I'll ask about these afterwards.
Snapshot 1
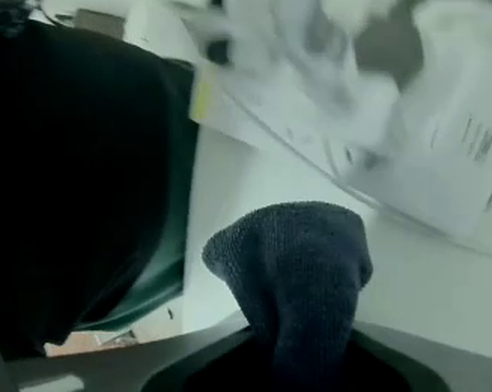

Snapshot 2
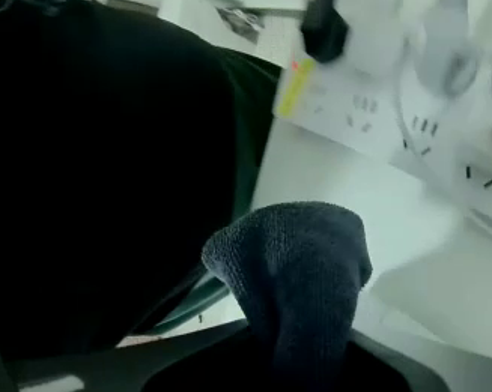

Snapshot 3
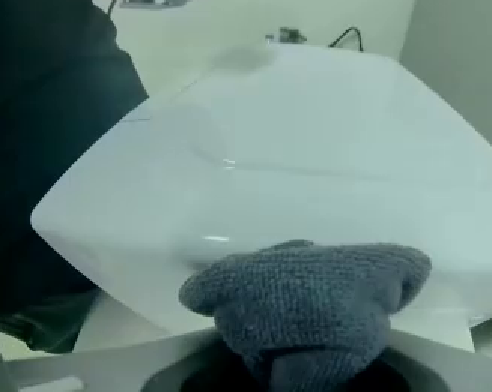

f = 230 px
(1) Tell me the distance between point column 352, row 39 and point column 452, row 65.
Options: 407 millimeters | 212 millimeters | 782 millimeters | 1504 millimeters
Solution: 407 millimeters
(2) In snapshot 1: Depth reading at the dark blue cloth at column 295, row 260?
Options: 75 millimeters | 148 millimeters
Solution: 75 millimeters
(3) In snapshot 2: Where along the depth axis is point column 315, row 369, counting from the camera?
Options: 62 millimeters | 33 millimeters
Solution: 62 millimeters
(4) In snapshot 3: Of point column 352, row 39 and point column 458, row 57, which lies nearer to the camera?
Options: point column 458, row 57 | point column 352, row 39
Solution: point column 458, row 57
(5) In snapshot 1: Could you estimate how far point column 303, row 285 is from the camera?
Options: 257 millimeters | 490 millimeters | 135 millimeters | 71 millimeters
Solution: 71 millimeters
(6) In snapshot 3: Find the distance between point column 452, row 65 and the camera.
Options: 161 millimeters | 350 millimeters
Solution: 350 millimeters
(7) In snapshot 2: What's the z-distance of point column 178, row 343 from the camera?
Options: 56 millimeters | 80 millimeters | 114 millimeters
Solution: 80 millimeters
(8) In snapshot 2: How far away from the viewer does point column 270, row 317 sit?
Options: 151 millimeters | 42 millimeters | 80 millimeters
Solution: 80 millimeters
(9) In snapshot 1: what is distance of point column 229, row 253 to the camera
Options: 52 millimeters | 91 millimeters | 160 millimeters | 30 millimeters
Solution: 91 millimeters
